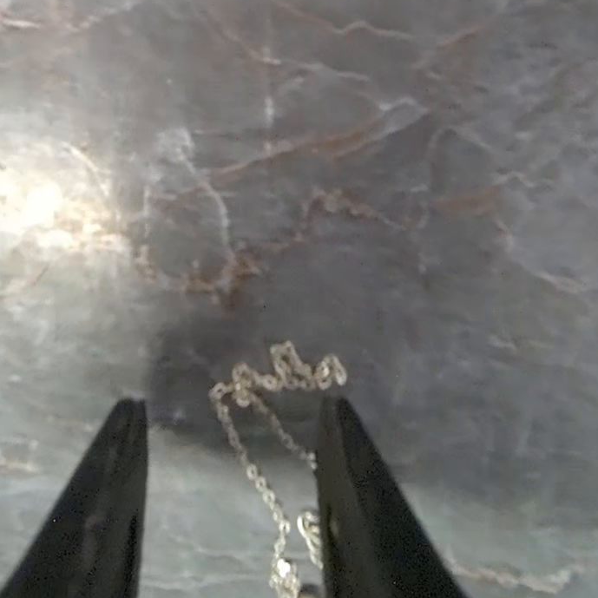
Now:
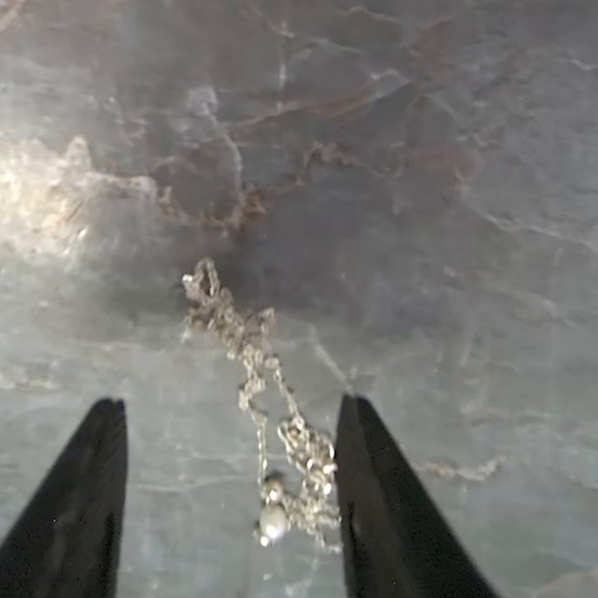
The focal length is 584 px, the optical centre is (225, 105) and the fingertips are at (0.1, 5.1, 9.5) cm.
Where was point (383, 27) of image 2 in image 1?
[391, 45]
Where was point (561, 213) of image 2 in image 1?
out of view
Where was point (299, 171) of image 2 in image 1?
[299, 224]
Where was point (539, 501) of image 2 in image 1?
out of view
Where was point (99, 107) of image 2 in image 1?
[57, 156]
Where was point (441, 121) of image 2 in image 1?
[474, 159]
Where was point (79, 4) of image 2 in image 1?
[24, 39]
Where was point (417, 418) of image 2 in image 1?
[464, 516]
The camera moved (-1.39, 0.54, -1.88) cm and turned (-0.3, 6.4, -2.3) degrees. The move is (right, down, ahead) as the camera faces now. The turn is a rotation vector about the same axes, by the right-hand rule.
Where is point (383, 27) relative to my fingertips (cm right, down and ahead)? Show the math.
In image 1: (391, 45)
Lens distortion: small
With the camera's turn undone = (391, 45) rotated by (0.3, -6.4, 2.3) degrees = (325, 49)
Shift in x = 325 − 383 = -58 px
Pixels from centre = 325 − 225 = 100 px
Depth = (focal length × move right − pixels from centre × move ahead) ÷ shift = (584 × (-1.39) − 100 × (-1.88)) ÷ (-58) = (-811.76 − (-188)) ÷ (-58) = -623.76 ÷ (-58) = 10.8 cm
Right of the camera = (x − centre x) × depth ÷ focal length = (383 − 225) × 10.8 ÷ 584 = 2.9 cm
Down from the camera = (y − centre y) × depth ÷ focal length = (27 − 105) × 10.8 ÷ 584 = -1.4 cm
From the fingertips = (right, down, depth) − fingertips = (2.9, -1.4, 10.8) − (0.1, 5.1, 9.5) = (2.8, -6.5, 1.3) cm
If I closed now, would that point be between the fingertips? no
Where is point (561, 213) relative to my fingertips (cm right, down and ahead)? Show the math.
In image 1: out of view, so can't triangulate
Depth ≈ 11.6 cm
Right of the camera = (x − centre x) × depth ÷ focal length = (561 − 225) × 11.6 ÷ 584 = 6.7 cm
Down from the camera = (y − centre y) × depth ÷ focal length = (213 − 105) × 11.6 ÷ 584 = 2.1 cm
From the fingertips = (right, down, depth) − fingertips = (6.7, 2.1, 11.6) − (0.1, 5.1, 9.5) = (6.6, -3.0, 2.1) cm
If I closed now, would that point be between the fingertips? no
